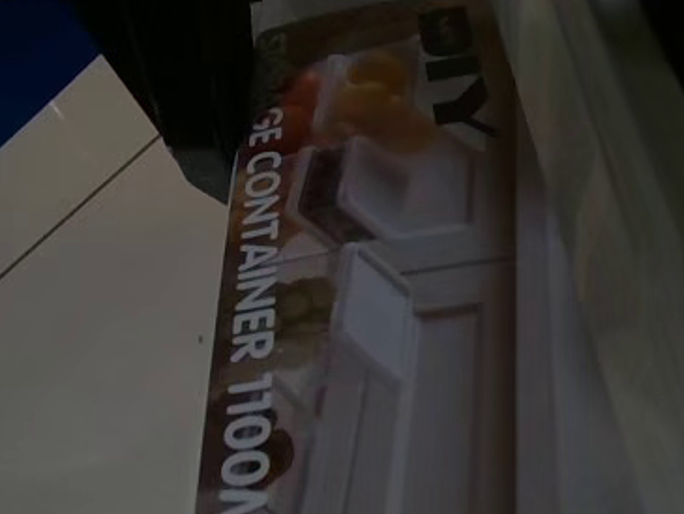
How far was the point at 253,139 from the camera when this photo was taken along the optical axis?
9.2 cm

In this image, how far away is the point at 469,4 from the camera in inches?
3.96

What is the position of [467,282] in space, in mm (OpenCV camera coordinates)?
(14, 3, 84)

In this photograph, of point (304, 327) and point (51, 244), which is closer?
point (304, 327)

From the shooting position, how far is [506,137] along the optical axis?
91 mm

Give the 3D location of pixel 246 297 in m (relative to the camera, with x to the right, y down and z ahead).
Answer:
(-0.010, 0.004, 0.081)

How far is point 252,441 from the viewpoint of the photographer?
7.4 cm

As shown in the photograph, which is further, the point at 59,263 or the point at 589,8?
the point at 59,263

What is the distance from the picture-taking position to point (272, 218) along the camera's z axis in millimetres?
85

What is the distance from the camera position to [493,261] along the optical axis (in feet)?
0.278

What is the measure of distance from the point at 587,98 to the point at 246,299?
0.041 m

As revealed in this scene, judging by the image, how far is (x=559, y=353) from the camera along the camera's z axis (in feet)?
0.265

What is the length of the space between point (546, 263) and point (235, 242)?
35 mm

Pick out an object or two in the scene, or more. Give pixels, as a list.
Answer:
- clear plastic food container (506, 387)

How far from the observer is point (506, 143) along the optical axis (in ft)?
0.296

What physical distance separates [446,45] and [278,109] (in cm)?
2.3

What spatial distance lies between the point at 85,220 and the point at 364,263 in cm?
40.1
